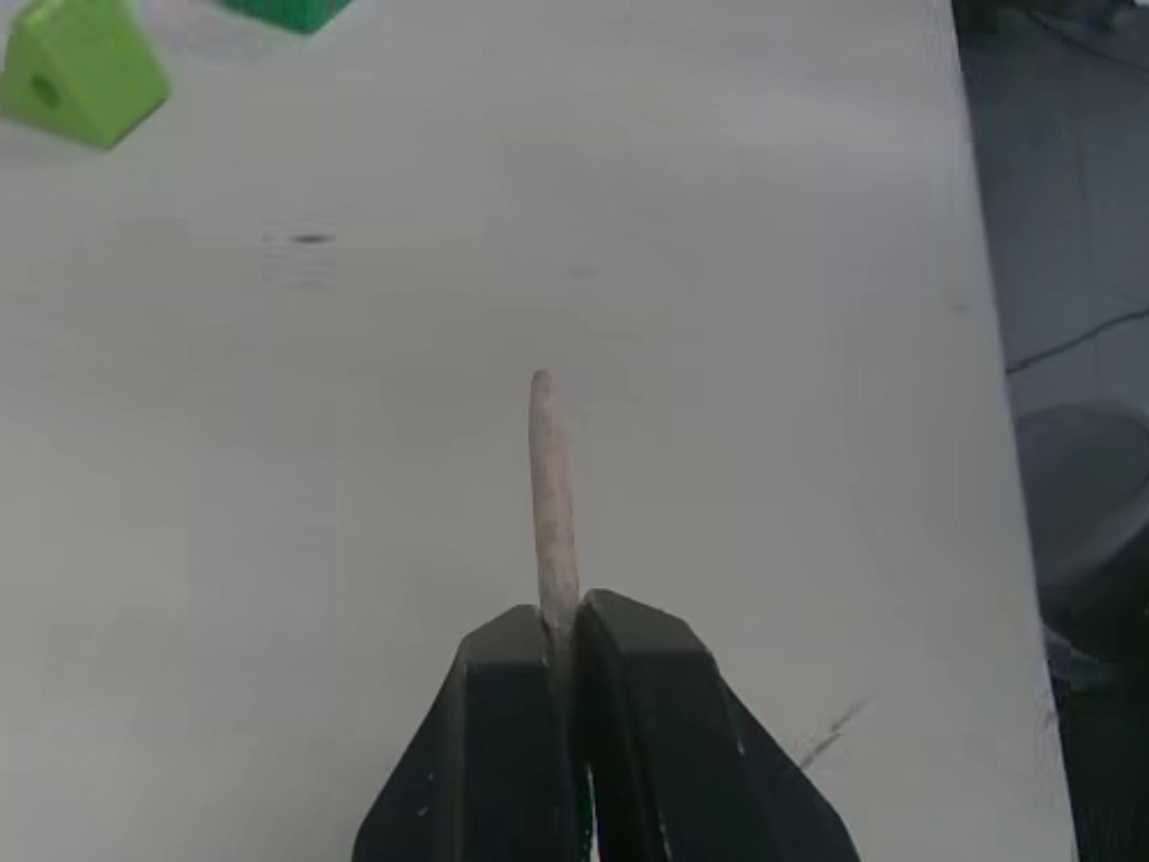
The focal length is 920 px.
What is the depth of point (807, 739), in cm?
15.2
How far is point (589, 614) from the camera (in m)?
0.091
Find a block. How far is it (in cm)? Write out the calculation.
Location: (81, 79)
Edges: (7, 50), (167, 84)
Size in the image = √((167 − 7)² + (84 − 50)²) = 164 px
Real size ≈ 3.7 cm
Depth = focal length × real size / size in the image = 920 × 3.7 / 164 = 20.8 cm
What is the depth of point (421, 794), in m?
0.068
